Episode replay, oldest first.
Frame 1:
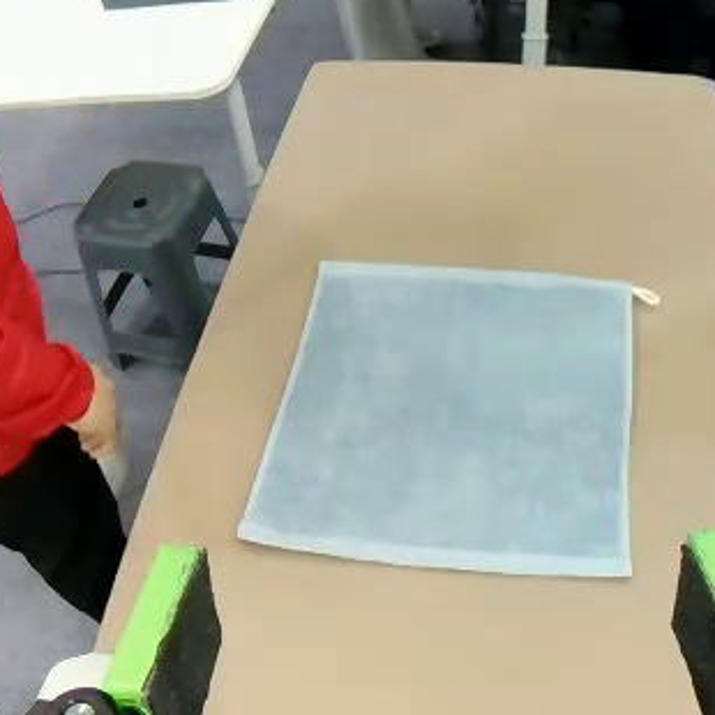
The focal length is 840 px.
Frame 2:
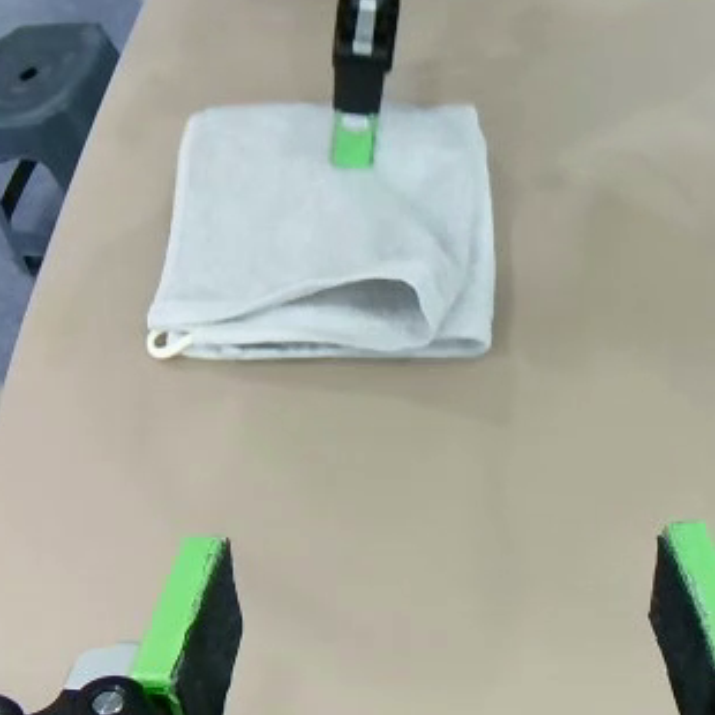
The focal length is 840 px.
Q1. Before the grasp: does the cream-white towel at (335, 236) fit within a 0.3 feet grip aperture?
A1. No

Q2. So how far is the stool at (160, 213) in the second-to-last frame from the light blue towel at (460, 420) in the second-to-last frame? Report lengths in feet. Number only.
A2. 3.7

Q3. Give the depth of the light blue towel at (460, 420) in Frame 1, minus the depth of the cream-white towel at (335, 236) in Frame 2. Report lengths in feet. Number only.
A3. 1.0

